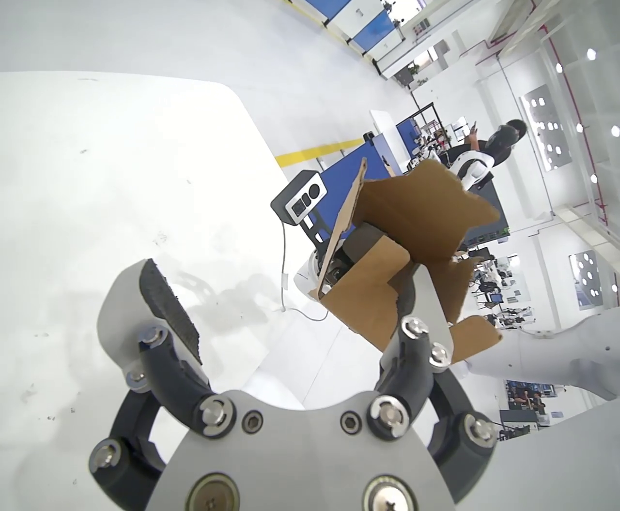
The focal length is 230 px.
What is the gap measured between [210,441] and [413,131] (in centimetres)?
309.1

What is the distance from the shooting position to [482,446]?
6.0 cm

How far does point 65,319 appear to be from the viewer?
259mm

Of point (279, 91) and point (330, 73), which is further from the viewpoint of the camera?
point (330, 73)

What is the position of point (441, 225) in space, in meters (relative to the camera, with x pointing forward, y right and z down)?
(0.132, 0.081, -0.021)

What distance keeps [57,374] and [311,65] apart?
3.900 m

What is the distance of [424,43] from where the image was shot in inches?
193.62

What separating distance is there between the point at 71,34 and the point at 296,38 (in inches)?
113.62

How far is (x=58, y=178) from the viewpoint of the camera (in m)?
0.288

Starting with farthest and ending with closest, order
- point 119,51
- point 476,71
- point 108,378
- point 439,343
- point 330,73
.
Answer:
point 476,71, point 330,73, point 119,51, point 108,378, point 439,343

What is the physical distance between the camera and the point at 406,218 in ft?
0.483

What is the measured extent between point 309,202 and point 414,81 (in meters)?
8.008

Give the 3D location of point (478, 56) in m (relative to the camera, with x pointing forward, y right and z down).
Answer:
(5.221, 4.374, -5.112)

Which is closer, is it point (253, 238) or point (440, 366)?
point (440, 366)

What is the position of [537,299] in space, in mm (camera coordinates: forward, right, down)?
(5528, 6000, 962)

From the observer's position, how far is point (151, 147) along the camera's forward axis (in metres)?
0.399

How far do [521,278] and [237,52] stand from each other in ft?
25.046

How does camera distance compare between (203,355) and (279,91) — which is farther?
(279,91)

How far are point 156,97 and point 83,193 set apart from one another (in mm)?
263

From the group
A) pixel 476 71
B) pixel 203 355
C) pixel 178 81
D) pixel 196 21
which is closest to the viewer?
pixel 203 355

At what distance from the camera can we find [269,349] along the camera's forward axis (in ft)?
1.502

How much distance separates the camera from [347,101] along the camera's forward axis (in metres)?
3.559

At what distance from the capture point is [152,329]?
0.252 feet
